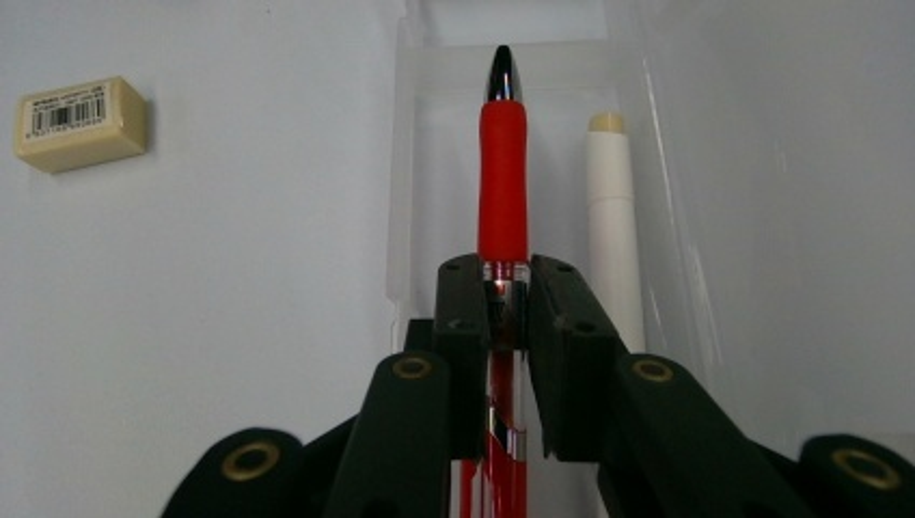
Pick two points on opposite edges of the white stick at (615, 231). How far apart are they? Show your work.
Real size ≈ 1.1 cm
Edge pixels: (589, 234), (634, 230)
Size in pixels = √((634 − 589)² + (234 − 230)²) = 45 px
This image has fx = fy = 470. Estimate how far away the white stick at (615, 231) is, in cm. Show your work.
Depth = focal length × real size ÷ size in pixels = 470 × 1.1 ÷ 45 = 11.5 cm
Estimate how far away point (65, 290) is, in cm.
14.0
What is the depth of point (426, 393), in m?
0.062
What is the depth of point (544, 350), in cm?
7.8
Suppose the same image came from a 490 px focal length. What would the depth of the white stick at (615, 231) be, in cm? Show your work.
Depth = focal length × real size ÷ size in pixels = 490 × 1.1 ÷ 45 = 12.0 cm
